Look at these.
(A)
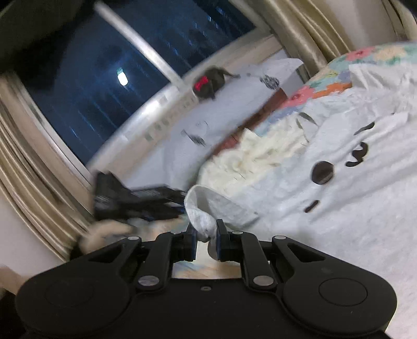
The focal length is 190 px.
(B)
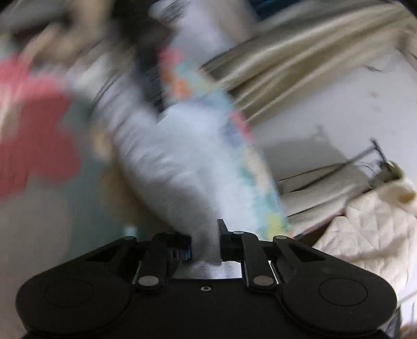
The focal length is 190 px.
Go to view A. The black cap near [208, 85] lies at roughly 69.3 cm from the camera.
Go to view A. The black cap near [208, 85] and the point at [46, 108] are 103.4 cm apart.
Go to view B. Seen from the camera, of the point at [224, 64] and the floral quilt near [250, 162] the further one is the point at [224, 64].
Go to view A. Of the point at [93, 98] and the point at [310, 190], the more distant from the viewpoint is the point at [93, 98].
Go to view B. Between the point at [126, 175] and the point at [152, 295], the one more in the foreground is the point at [152, 295].
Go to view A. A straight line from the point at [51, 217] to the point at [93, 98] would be 77.8 cm long.
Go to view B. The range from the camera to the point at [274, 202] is 48.2 cm.
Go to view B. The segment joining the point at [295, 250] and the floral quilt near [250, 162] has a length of 40.0 cm.
